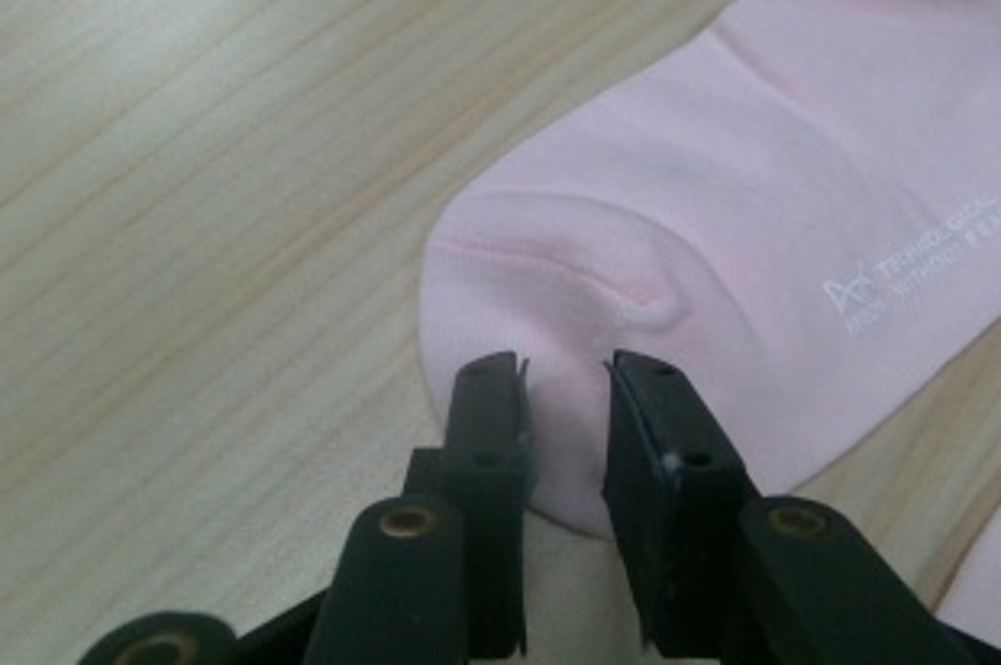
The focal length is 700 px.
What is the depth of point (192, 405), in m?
0.116
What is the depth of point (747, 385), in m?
0.101
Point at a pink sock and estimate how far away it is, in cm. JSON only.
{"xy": [789, 214], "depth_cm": 11.7}
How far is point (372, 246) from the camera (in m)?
0.128
